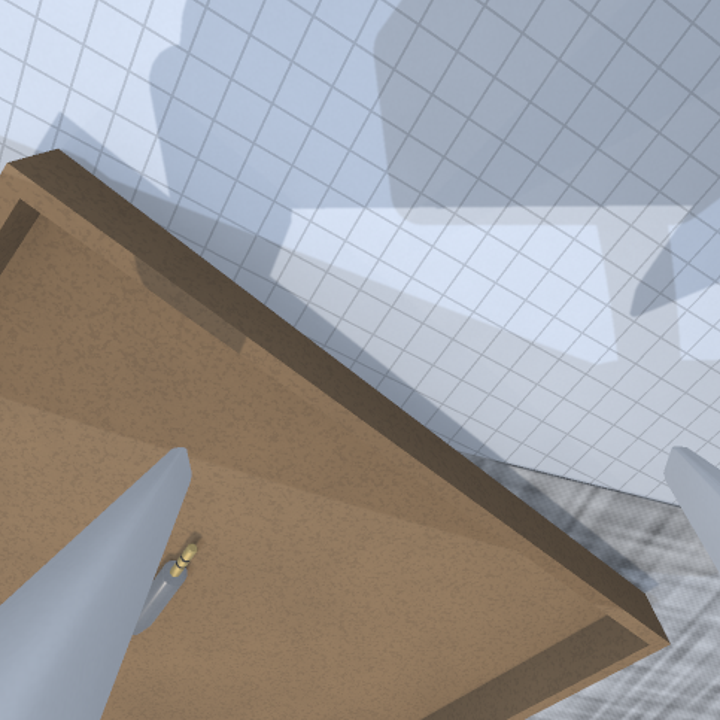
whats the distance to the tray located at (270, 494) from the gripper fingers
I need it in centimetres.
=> 7.3 cm.
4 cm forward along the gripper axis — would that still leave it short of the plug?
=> No.
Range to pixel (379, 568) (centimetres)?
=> 16.7 cm.
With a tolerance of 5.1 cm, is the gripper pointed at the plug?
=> No.
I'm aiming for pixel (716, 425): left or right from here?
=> Right.
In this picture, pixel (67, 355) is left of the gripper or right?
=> Left.
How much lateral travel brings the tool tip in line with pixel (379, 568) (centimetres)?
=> 0.9 cm to the left.
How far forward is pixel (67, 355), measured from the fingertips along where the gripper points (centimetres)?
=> 3.6 cm.
